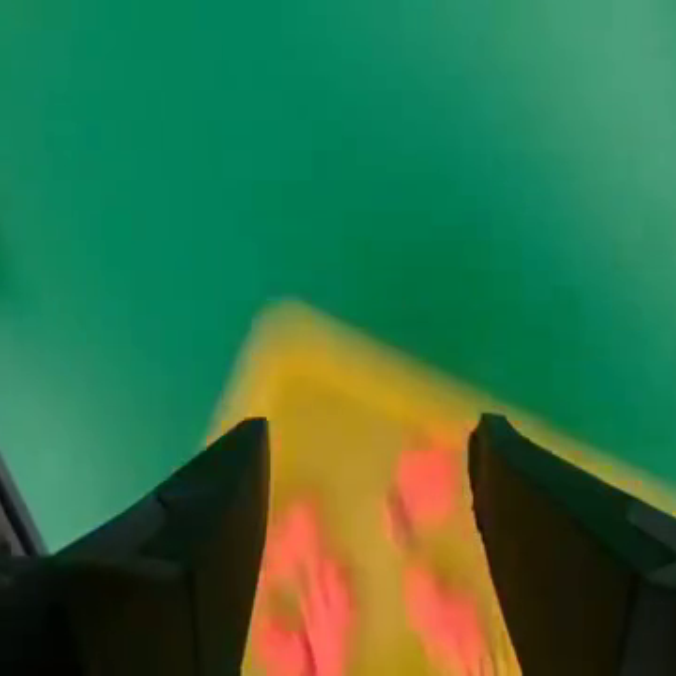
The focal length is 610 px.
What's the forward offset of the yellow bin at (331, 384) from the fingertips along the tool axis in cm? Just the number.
8.5
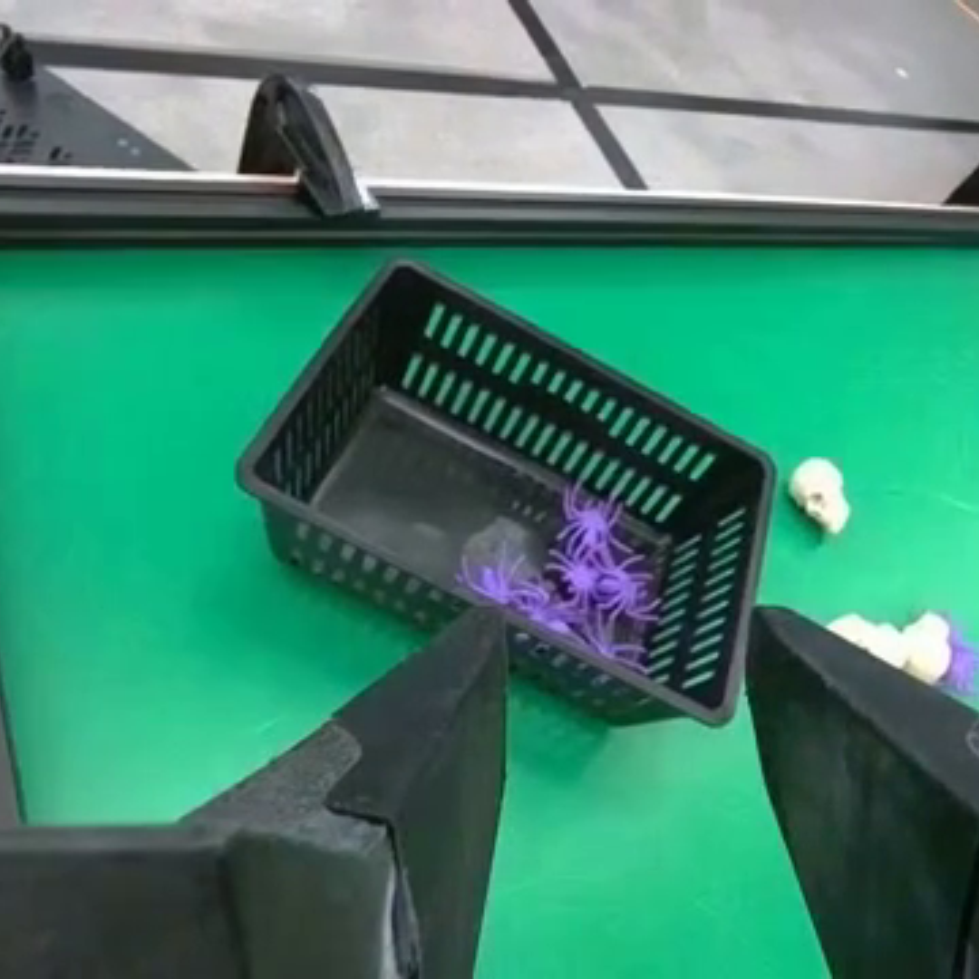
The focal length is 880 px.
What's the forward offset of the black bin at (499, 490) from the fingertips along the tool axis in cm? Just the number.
22.3
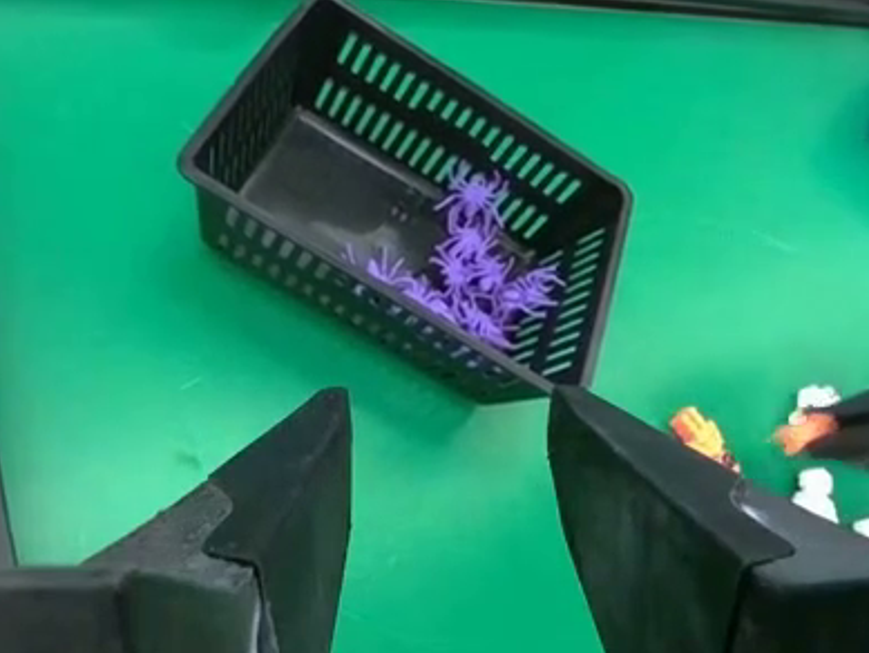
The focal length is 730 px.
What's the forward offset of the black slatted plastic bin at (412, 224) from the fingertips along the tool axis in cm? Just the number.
20.7
